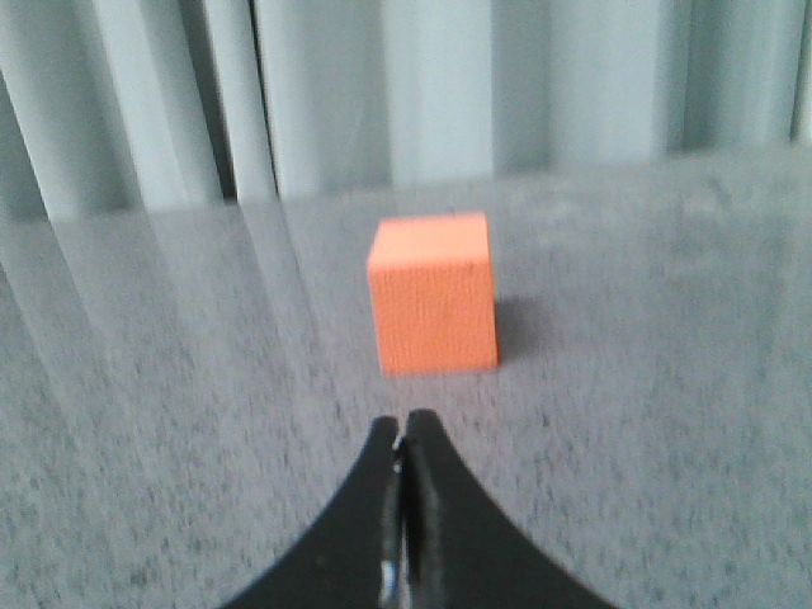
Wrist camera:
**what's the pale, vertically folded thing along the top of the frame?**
looks like a curtain

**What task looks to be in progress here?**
Probably reaching to pick up a block

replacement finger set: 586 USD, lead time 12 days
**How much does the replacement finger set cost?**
586 USD

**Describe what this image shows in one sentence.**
An orange cube sits on a speckled grey surface in front of a pale pleated curtain, with dark gripper tips at the bottom edge.

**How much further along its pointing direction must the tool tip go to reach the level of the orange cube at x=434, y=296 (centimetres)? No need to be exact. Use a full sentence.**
The fingertips would draw level with the orange cube at x=434, y=296 after a forward move of 18 cm.

